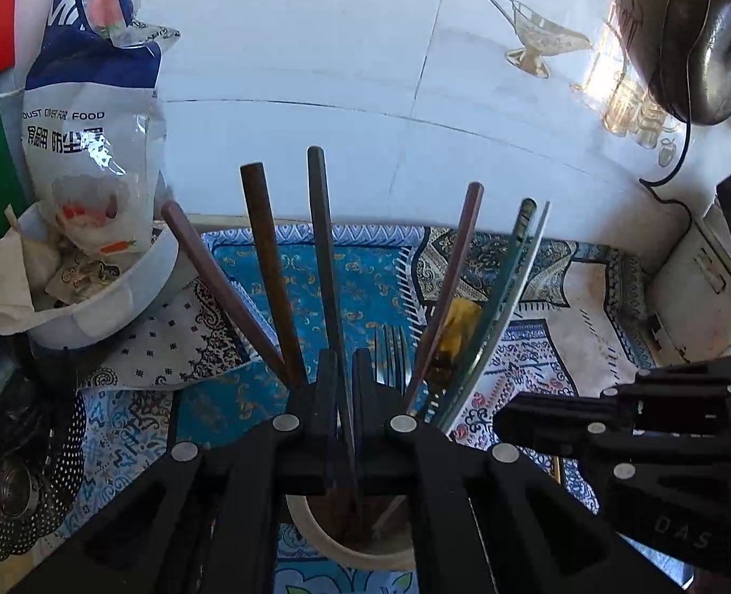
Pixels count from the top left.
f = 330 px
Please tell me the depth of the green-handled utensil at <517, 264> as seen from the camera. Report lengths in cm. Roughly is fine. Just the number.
13
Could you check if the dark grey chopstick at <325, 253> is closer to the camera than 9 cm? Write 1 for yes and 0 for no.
0
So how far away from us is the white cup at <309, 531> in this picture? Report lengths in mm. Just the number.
121
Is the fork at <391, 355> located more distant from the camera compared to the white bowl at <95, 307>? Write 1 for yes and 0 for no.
1
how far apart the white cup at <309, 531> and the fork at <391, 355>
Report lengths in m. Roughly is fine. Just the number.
0.20
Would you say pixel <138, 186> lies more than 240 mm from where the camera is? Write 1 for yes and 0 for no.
0
